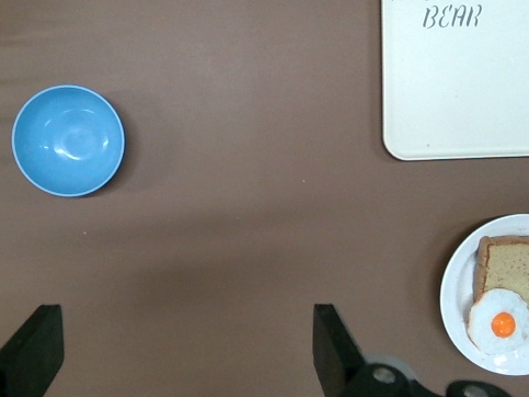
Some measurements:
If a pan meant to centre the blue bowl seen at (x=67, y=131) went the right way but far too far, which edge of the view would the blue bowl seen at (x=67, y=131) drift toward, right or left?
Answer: Right.
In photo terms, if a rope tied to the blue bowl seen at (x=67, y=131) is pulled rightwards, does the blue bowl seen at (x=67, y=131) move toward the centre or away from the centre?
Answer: Toward the centre.
